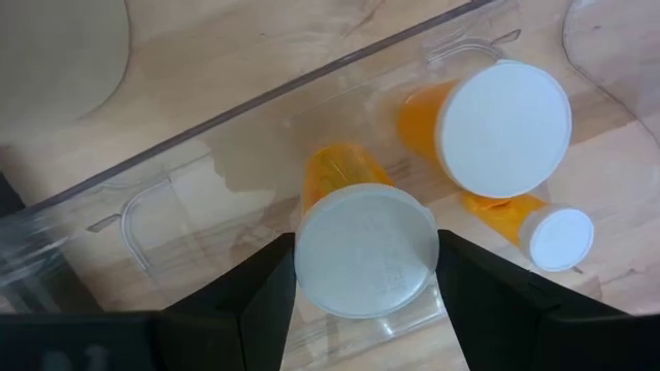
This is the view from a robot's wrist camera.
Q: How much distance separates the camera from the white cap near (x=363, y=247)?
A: 10.8 cm.
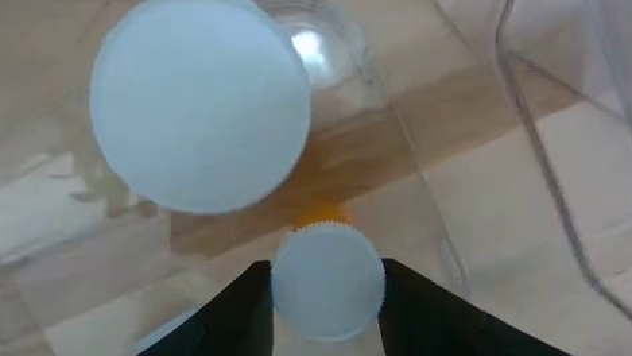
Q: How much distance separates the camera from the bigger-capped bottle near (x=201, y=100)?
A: 8.7 cm.
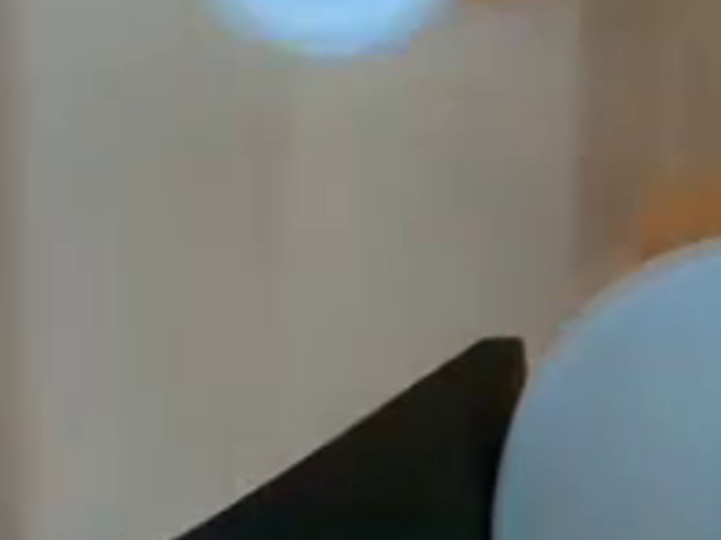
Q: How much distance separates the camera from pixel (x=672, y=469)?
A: 8.4 cm.
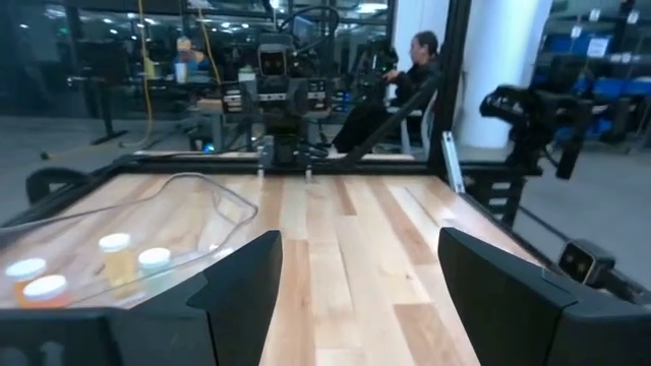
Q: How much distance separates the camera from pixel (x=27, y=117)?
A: 369.7 cm.
